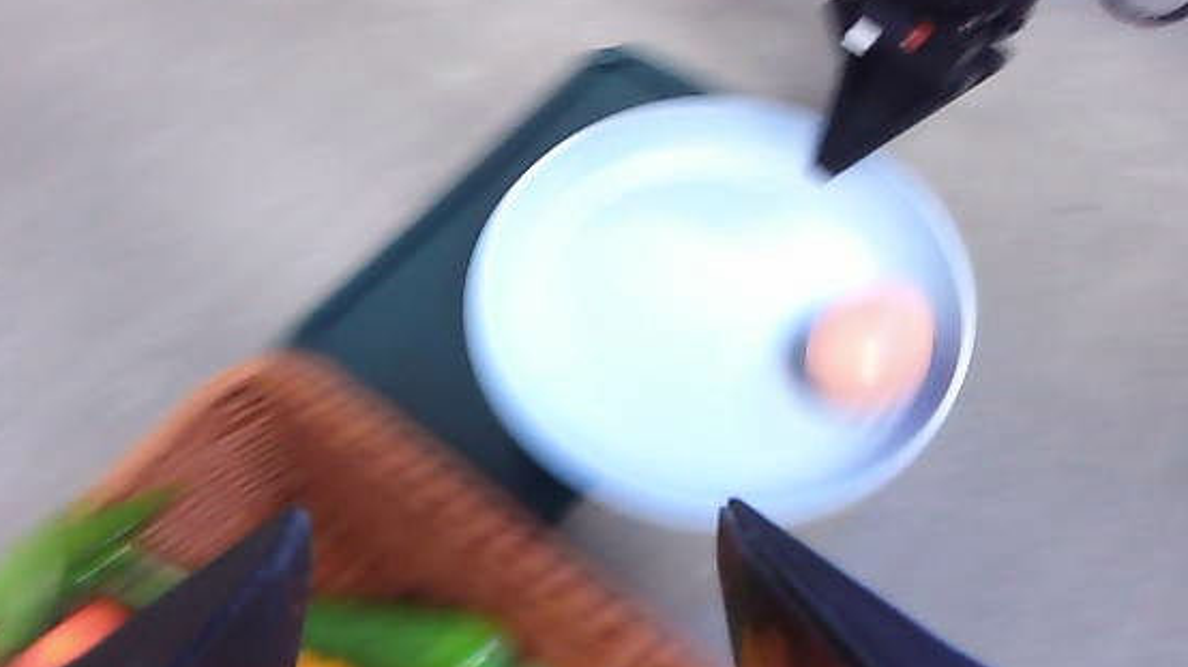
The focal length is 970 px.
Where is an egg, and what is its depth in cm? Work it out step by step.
Pixel: (871, 344)
Endpoints: (807, 375), (936, 326)
Apparent span = √((936 - 807)² + (375 - 326)²) = 138 px
Physical span ≈ 5.5 cm
Distance from the camera = focal length · physical span / apparent span = 970 · 5.5 / 138 = 38.7 cm
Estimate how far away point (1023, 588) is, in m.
0.381
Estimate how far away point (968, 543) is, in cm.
39.3
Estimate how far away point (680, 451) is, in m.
0.390
